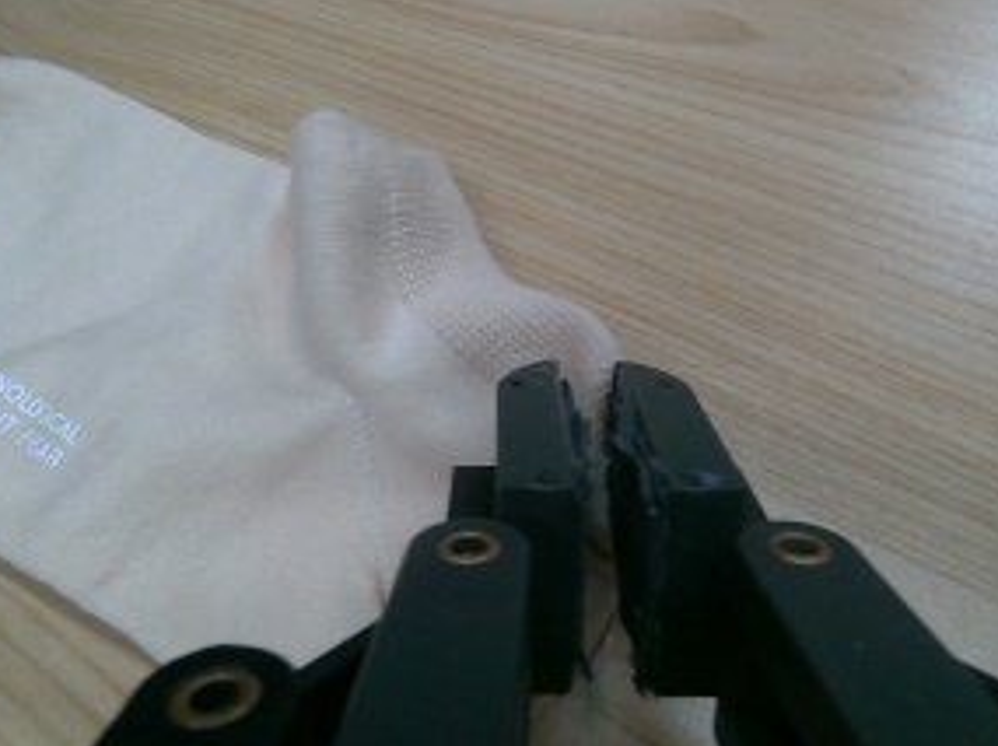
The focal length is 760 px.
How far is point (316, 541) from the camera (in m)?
0.094
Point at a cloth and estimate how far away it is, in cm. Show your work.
Position in the image: (155, 344)
Edges: (18, 568), (273, 161)
Apparent size = sqrt((273 - 18)**2 + (568 - 161)**2) = 480 px
True size ~ 8.2 cm
Distance = focal length * true size / apparent size = 760 * 8.2 / 480 = 13.0 cm
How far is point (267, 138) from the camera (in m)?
0.152
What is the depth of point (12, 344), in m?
0.132
